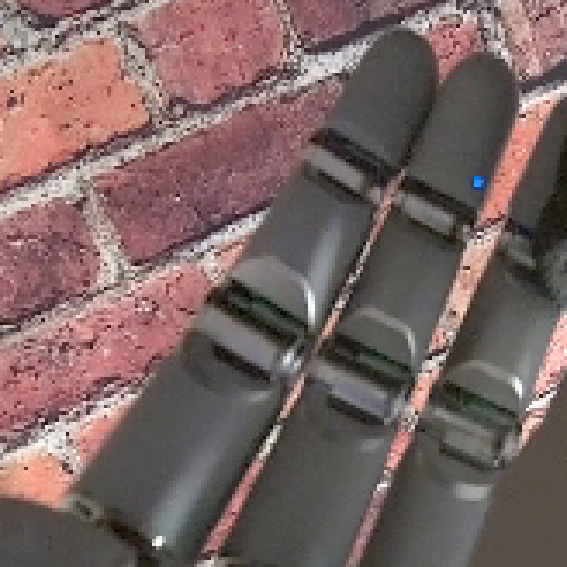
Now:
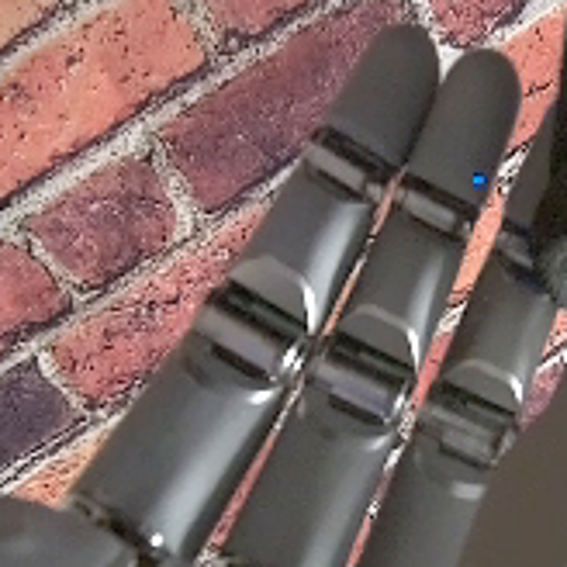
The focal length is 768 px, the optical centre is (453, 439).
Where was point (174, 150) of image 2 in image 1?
[107, 200]
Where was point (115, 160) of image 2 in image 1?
[45, 202]
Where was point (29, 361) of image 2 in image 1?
out of view
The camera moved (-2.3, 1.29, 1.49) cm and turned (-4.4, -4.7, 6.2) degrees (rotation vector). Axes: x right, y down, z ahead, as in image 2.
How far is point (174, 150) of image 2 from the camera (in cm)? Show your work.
Match in image 1: (107, 200)
Lens distortion: small, but non-square pixels can throw off triangulation
Depth by eye ≈ 51.1 cm
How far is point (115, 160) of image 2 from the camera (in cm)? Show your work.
Match in image 1: (45, 202)
Lens distortion: small, but non-square pixels can throw off triangulation
Depth by eye ≈ 50.8 cm
